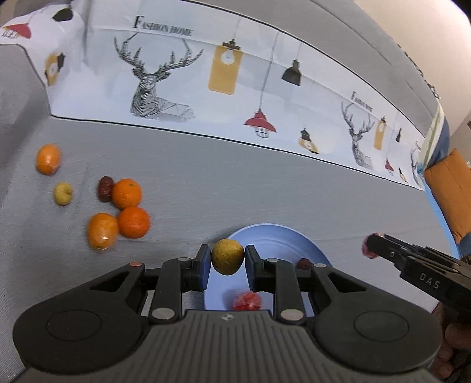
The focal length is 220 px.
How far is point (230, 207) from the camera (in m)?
0.313
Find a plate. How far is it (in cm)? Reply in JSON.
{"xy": [273, 235], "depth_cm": 29.0}
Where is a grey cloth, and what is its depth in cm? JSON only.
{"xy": [235, 183], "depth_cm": 34.6}
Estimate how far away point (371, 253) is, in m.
0.194
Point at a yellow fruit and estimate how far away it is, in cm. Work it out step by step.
Pixel: (228, 260)
Edge pixels: (226, 275), (229, 239)
Span in pixels = sqrt((229 - 226)^2 + (275 - 239)^2) = 36 px
Actual span: about 2.5 cm
Distance from the camera = focal length * actual span / span in pixels = 220 * 2.5 / 36 = 15.3 cm
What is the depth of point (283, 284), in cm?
7.8
